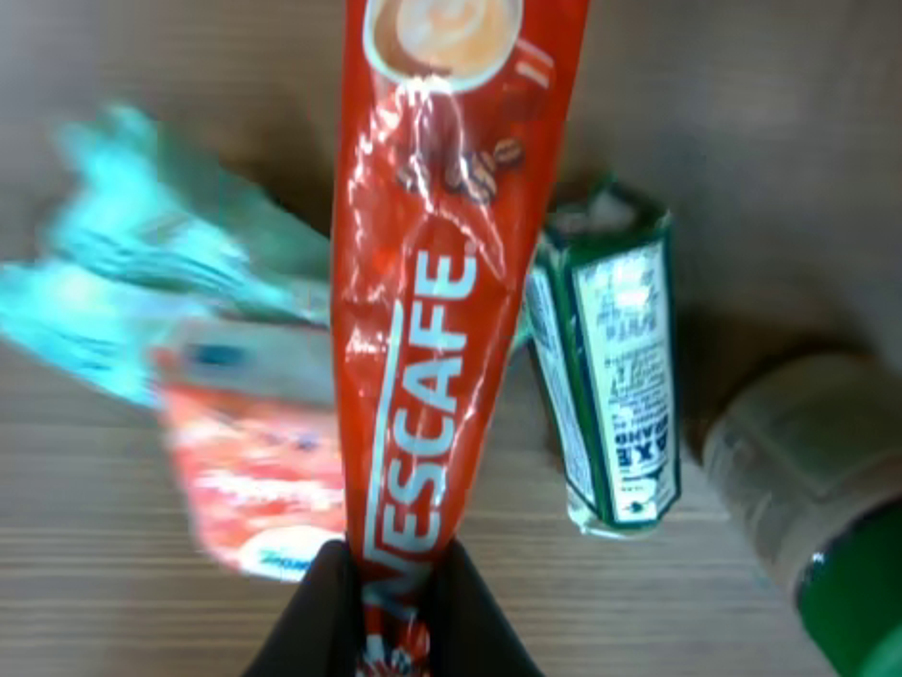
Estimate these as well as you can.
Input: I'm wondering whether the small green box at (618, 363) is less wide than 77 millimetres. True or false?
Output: true
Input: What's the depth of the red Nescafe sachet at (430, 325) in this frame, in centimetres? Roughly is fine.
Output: 6 centimetres
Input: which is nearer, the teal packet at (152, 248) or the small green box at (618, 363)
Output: the teal packet
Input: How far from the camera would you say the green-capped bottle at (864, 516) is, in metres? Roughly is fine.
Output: 0.15 metres
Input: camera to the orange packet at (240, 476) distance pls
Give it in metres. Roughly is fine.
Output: 0.14 metres
